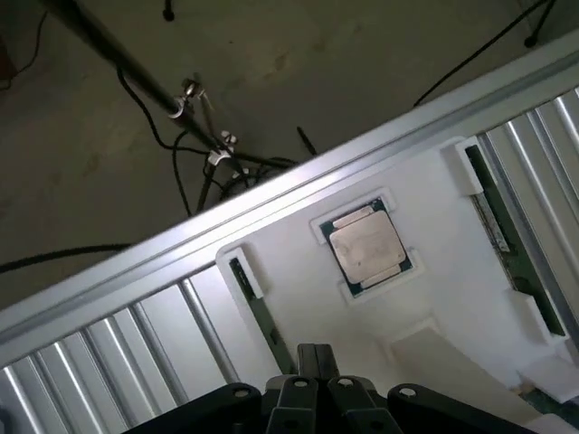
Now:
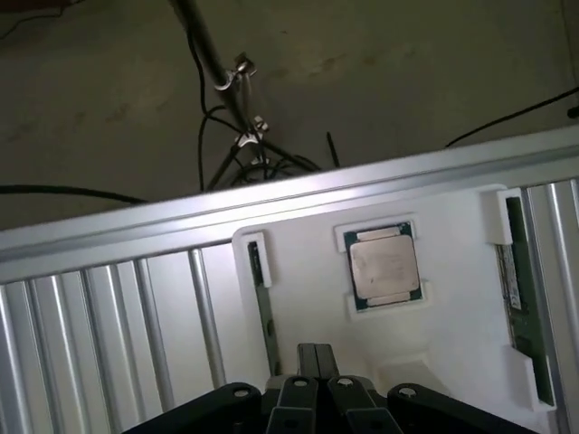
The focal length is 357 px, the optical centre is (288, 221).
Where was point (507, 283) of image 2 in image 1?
[490, 229]
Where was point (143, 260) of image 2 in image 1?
[137, 304]
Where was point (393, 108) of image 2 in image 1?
[354, 86]
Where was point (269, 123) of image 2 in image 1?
[237, 135]
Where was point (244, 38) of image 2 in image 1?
[193, 59]
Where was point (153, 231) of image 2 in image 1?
[140, 273]
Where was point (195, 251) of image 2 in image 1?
[186, 281]
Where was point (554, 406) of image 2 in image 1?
[565, 335]
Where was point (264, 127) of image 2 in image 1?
[233, 139]
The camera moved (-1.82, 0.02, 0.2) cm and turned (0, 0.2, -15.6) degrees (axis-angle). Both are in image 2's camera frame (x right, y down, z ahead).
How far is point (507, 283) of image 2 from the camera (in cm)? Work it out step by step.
In image 1: (490, 229)
Lens distortion: small
With the camera's turn undone = (490, 229) rotated by (0, -0.2, 15.6) degrees = (479, 283)
Shift in x = 479 - 507 = -28 px
Pixels from centre = 479 - 288 = 191 px
Depth = (focal length * move right - pixels from centre * move ahead) / shift = (357 * (-1.82) - 191 * 0.2) / (-28) = (-649.74 - 38.2) / (-28) = -687.94 / (-28) = 24.6 cm
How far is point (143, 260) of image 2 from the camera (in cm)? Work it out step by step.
In image 1: (137, 304)
Lens distortion: small
With the camera's turn undone = (137, 304) rotated by (0, -0.2, 15.6) degrees = (119, 260)
Shift in x = 119 - 143 = -24 px
Pixels from centre = 119 - 288 = -169 px
Depth = (focal length * move right - pixels from centre * move ahead) / shift = (357 * (-1.82) - (-169) * 0.2) / (-24) = (-649.74 - (-33.8)) / (-24) = -615.94 / (-24) = 25.7 cm
